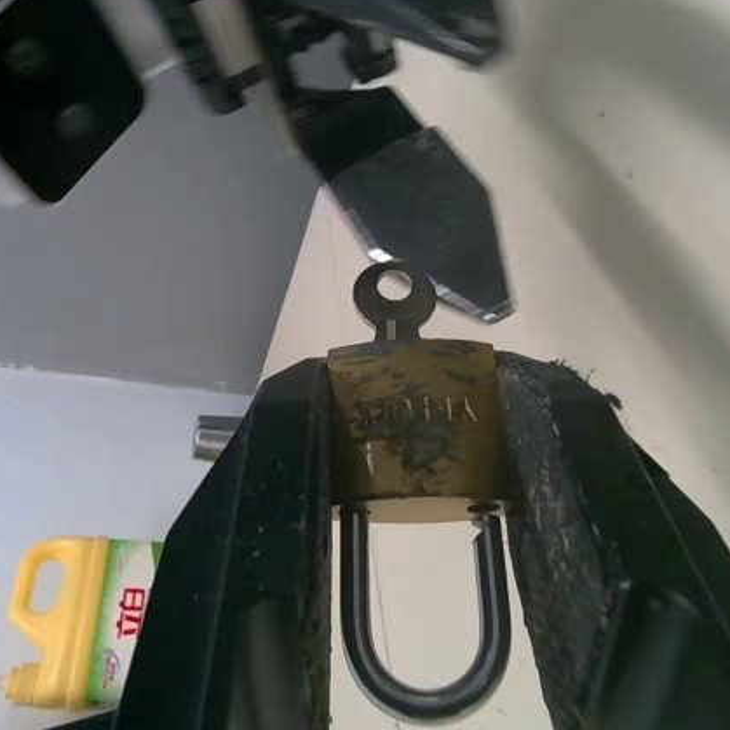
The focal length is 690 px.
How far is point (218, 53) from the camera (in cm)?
14.3
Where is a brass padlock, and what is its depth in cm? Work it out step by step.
Location: (417, 403)
Edge pixels: (334, 394), (496, 389)
Apparent size = √((496 − 334)² + (394 − 389)²) = 162 px
Real size ≈ 2.1 cm
Depth = focal length × real size ÷ apparent size = 690 × 2.1 ÷ 162 = 8.9 cm
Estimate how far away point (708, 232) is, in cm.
15.6
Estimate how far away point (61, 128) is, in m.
0.142
